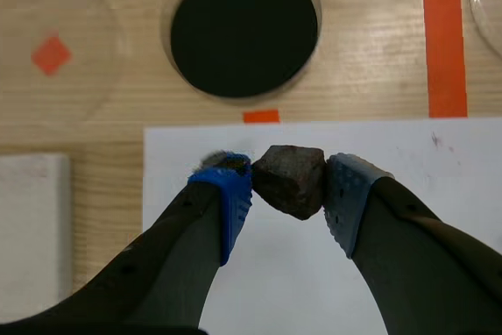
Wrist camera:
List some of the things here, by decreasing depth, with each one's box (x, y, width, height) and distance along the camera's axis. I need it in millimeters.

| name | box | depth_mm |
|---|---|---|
| red tape strip | [32, 36, 40, 40] | 205 |
| red tape strip | [244, 110, 37, 14] | 191 |

